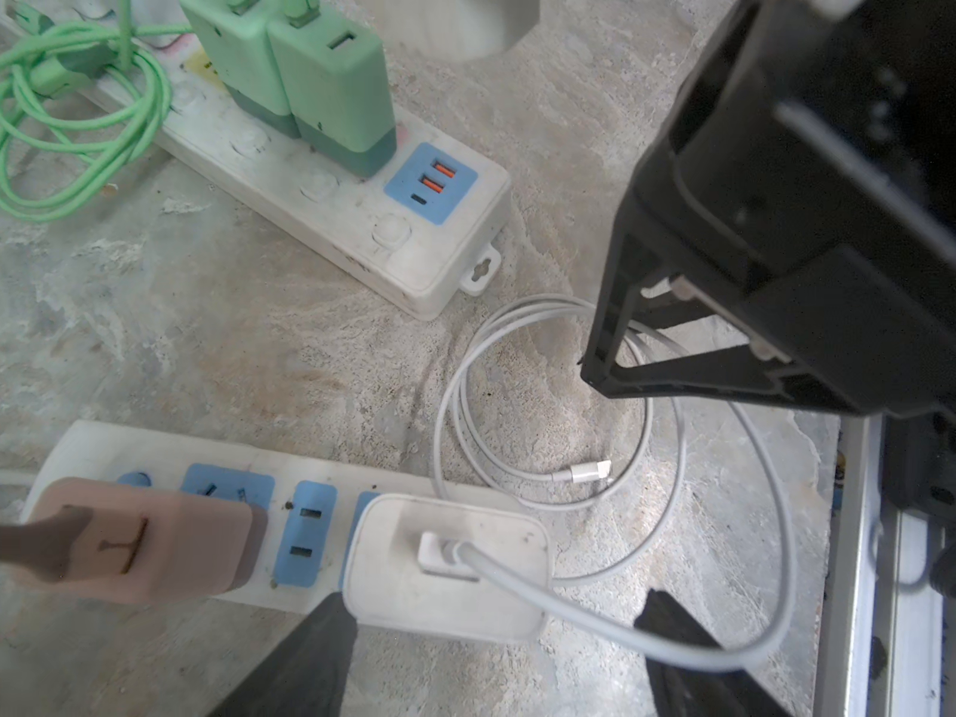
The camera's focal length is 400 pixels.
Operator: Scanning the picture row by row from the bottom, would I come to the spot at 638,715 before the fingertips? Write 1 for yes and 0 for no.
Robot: 1
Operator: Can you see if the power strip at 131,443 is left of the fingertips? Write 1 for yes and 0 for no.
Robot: 1
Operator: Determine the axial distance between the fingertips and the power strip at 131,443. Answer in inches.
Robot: 3 inches
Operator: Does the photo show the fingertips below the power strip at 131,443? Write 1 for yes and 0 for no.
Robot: 1
